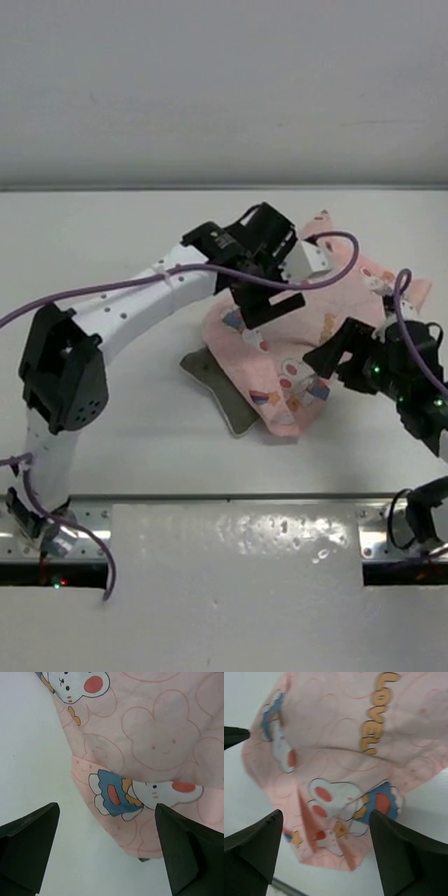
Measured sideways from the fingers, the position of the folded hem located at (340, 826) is 1.9 centimeters right.
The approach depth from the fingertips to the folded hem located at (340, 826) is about 3.5 centimeters.
